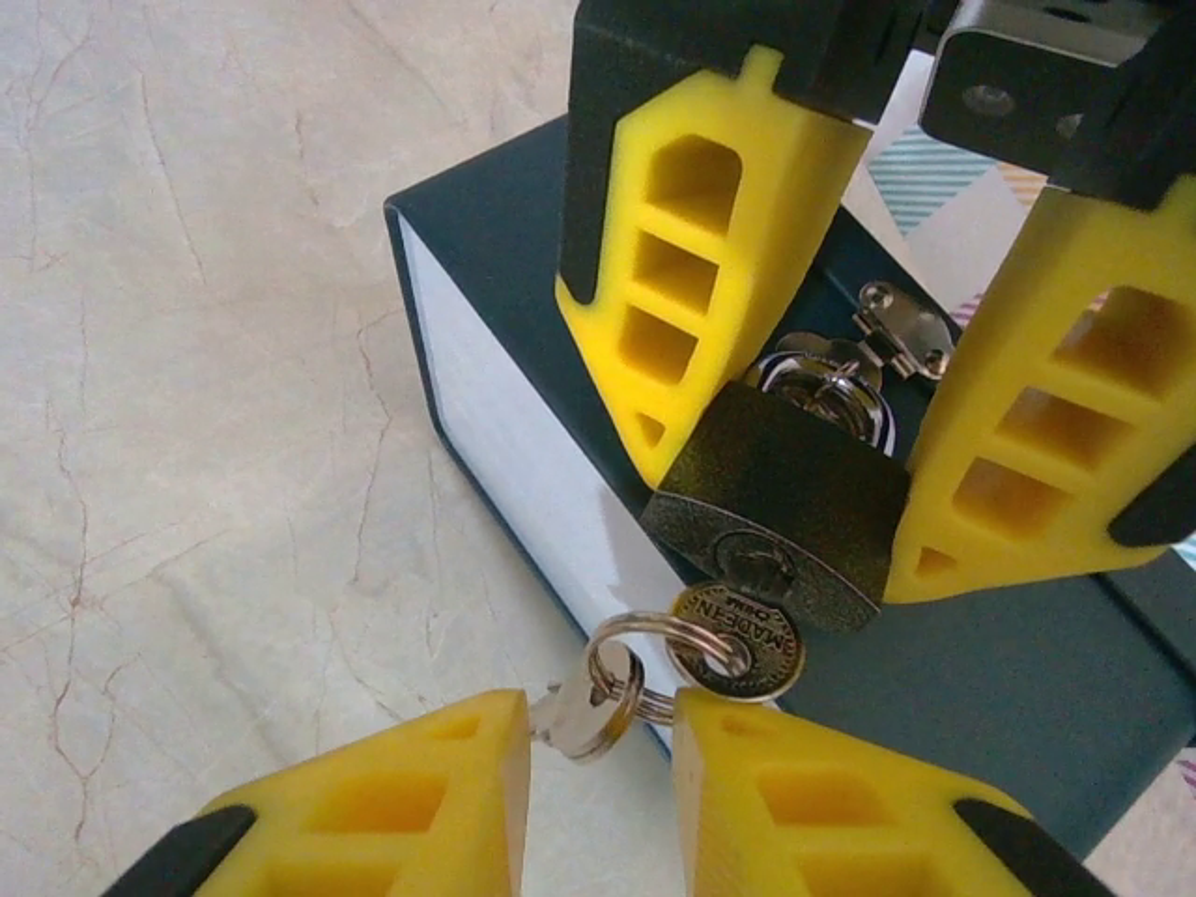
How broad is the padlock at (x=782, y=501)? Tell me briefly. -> I'd say 3.0 centimeters.
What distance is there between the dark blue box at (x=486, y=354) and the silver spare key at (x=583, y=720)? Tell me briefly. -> Approximately 7.3 centimeters.
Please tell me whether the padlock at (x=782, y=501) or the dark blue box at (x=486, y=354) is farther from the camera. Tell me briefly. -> I'd go with the dark blue box.
